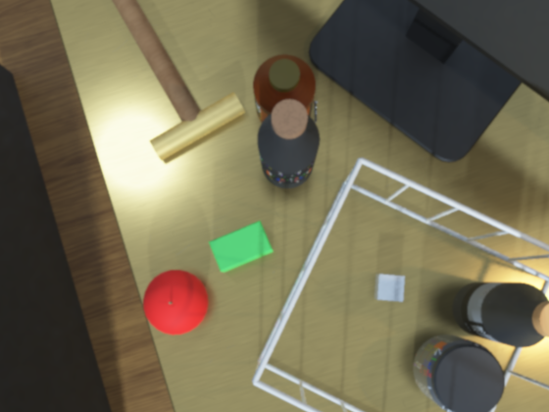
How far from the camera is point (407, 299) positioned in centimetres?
80.8

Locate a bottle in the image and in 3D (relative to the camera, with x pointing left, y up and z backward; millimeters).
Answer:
(282,83), at (-8, 119, -700)

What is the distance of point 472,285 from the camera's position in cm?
77.8

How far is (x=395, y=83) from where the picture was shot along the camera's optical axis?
2.700 feet

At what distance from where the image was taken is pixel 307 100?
2.410ft

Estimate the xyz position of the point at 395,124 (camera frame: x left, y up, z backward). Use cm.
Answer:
(-13.7, 9.3, -81.8)

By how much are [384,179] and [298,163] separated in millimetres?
179

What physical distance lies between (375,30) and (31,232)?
0.965 m

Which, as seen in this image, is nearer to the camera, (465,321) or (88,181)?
(465,321)

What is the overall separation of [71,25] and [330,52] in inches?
12.10

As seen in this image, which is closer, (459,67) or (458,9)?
(458,9)

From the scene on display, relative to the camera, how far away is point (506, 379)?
2.597ft

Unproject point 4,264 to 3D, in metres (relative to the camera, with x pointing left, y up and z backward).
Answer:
(0.492, -0.106, -1.303)

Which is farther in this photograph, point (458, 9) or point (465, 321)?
point (465, 321)

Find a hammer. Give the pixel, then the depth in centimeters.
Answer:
(167, 74), 81.1 centimeters

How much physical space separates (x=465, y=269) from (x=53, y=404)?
0.857m

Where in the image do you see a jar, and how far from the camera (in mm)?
(459,375), 701 mm

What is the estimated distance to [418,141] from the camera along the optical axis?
817mm

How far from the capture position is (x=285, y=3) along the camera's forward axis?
0.844m

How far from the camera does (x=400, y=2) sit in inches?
32.78
